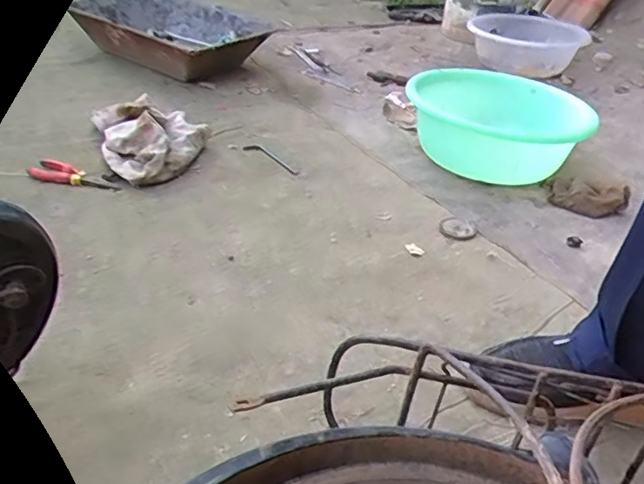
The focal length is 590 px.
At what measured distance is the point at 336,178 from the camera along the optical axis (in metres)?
1.080

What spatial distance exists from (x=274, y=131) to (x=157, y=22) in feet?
2.119

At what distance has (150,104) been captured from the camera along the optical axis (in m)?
1.058

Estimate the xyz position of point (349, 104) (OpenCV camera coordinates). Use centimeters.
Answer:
(6.4, -32.2, 138.8)

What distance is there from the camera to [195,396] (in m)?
0.626

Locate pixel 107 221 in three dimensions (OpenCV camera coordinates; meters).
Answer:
(-0.312, -0.030, 0.865)

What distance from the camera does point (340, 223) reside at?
3.047 feet

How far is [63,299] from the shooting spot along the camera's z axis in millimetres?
718

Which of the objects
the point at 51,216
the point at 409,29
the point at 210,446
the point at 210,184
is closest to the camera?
the point at 210,446

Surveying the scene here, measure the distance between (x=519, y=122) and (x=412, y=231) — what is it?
38.0 centimetres

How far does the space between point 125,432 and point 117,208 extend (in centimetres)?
41.8

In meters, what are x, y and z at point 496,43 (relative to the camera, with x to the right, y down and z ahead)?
(0.499, -0.566, 1.700)

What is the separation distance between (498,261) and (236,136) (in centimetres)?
56.9

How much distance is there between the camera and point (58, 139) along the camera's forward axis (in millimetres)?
1101

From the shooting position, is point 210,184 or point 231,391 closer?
point 231,391

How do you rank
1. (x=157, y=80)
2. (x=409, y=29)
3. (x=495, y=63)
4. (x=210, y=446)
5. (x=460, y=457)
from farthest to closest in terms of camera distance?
(x=409, y=29)
(x=495, y=63)
(x=157, y=80)
(x=210, y=446)
(x=460, y=457)

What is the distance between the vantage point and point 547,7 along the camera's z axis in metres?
2.079

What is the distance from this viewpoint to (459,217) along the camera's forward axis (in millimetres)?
986

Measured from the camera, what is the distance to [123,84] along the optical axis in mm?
1438

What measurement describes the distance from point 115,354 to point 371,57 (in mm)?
1275

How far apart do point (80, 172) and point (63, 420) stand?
19.86 inches

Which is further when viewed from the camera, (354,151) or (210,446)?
(354,151)

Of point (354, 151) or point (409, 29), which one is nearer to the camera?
point (354, 151)
